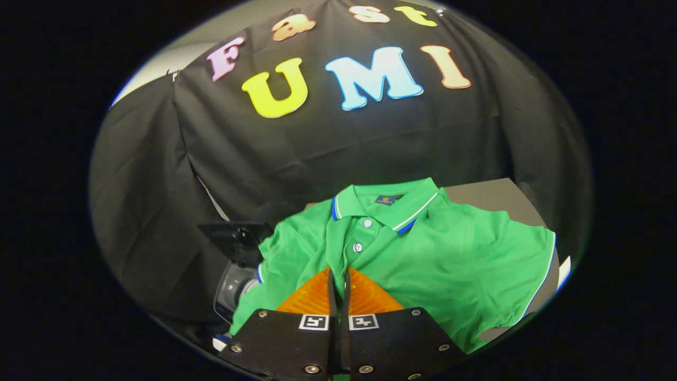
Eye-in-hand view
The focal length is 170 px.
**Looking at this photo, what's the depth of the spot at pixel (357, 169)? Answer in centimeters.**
80.8 centimeters

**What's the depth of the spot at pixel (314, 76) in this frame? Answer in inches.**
22.6 inches

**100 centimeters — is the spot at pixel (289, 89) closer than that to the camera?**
yes

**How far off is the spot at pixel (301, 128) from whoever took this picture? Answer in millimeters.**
721 millimeters

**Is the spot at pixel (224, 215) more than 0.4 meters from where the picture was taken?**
yes

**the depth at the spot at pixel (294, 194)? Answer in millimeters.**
892 millimeters

